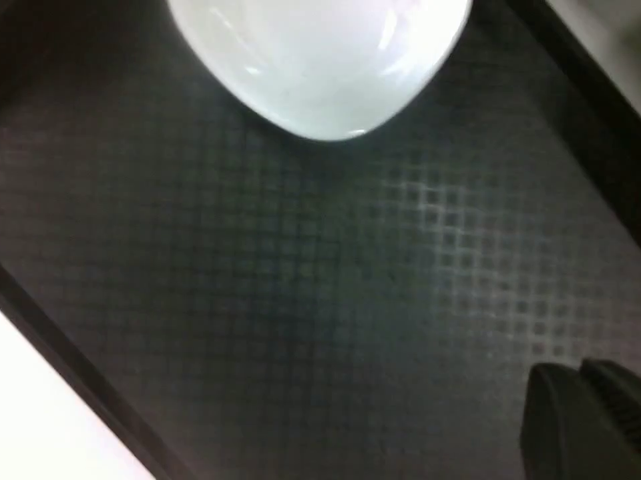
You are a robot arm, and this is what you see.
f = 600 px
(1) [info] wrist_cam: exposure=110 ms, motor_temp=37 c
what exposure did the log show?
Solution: the log showed an exposure of 110 ms.
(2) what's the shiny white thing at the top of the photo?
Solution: a white dish or bowl
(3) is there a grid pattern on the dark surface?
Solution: yes, it's covered in a grid of little squares.
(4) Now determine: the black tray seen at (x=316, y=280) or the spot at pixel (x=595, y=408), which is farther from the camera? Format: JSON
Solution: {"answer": "black tray seen at (x=316, y=280)"}
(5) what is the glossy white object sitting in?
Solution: a black tray
